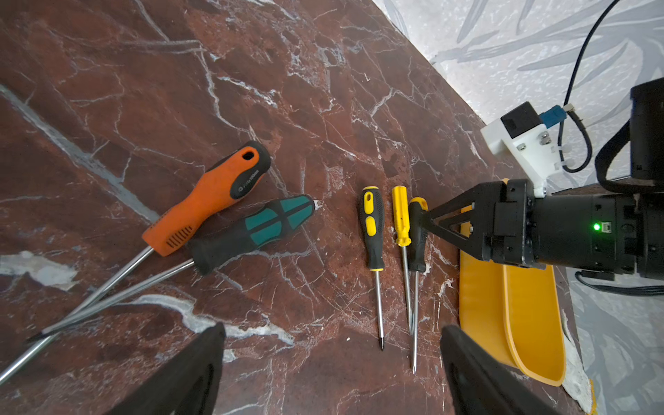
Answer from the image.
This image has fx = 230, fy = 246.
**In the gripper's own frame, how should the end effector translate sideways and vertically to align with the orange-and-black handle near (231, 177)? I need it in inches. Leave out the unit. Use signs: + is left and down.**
2.7, -1.2

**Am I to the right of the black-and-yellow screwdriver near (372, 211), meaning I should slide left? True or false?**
False

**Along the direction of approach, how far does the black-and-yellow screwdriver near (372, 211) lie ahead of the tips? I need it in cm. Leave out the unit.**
15.2

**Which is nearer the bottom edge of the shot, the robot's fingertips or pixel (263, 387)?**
Pixel (263, 387)

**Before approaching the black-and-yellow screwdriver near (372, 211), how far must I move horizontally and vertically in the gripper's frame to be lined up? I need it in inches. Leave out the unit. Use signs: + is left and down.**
-1.7, 1.0

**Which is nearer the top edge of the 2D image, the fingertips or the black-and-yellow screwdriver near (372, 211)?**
The black-and-yellow screwdriver near (372, 211)

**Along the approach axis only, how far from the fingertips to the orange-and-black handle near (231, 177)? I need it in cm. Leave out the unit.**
9.3

